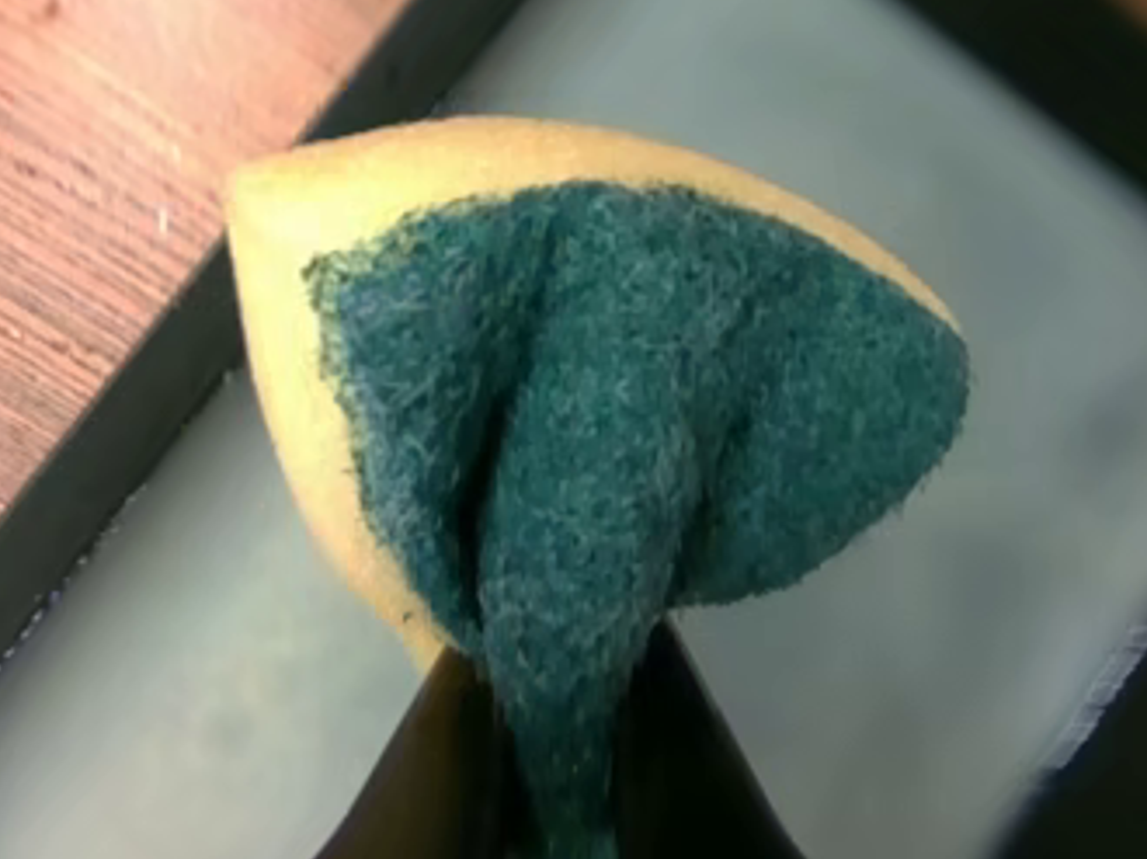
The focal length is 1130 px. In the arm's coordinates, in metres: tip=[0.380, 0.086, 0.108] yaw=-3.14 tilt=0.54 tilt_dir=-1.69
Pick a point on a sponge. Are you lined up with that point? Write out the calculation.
Sponge: pixel (613, 373)
Going straight down, the gripper lands at: (559, 672)
Gap right in the image ≈ 0.002 m
Gap up in the image ≈ 0.025 m
Image right, in the arm's axes = (cos(yaw), sin(yaw)) = (cos(-3.14), sin(-3.14)) = (-1.000, -0.002)
Image up, in the arm's axes = (-sin(yaw), cos(yaw)) = (0.002, -1.000)
Move = gap right × image right + gap up × image up = 0.002 × (-1.000, -0.002) + 0.025 × (0.002, -1.000) = (-0.002, -0.025) m
Target = tip + move = (0.380, 0.086) + (-0.002, -0.025) = (0.378, 0.061) m
Distance to move = √((-0.002)² + (-0.025)²) = 0.025 m
Lined up (within 0.02 m)? 0.025 ≥ 0.02, so no
